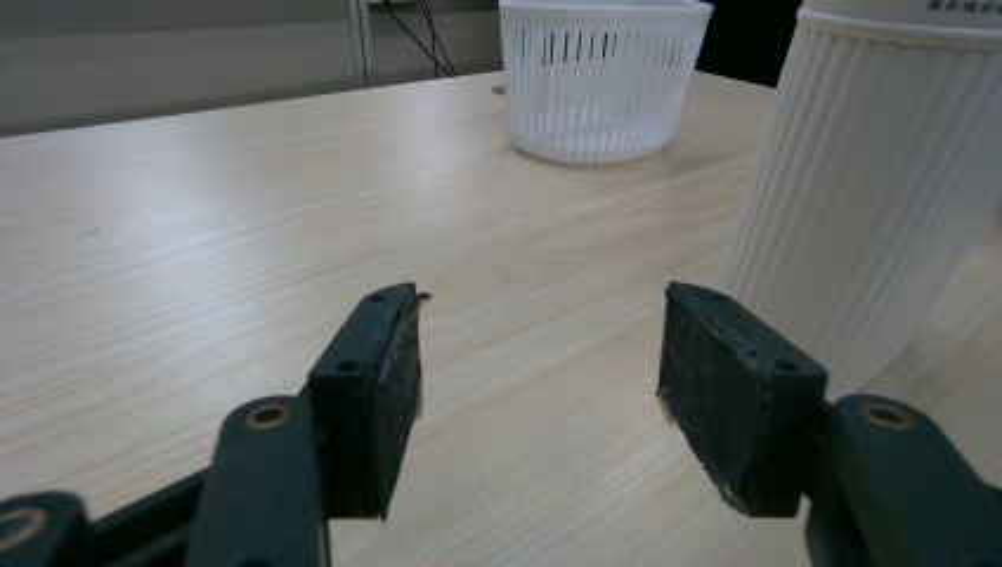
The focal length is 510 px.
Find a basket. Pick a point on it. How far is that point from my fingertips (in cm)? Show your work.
Where the fingertips would meet: pixel (544, 317), depth ≈ 11.4 cm
Basket: pixel (599, 55), depth ≈ 30.3 cm
Ahead = object depth − fingertip depth = 30.3 − 11.4 = 18.9 cm
Right of the fingertips ≈ 4.9 cm
Down from the fingertips ≈ -14.3 cm
Distance = √(ahead² + right² + down²) = √(18.9² + 4.9² + (-14.3)²) = 24.2 cm
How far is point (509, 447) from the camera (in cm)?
15.7
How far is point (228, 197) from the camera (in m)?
0.293
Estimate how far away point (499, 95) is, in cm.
49.1
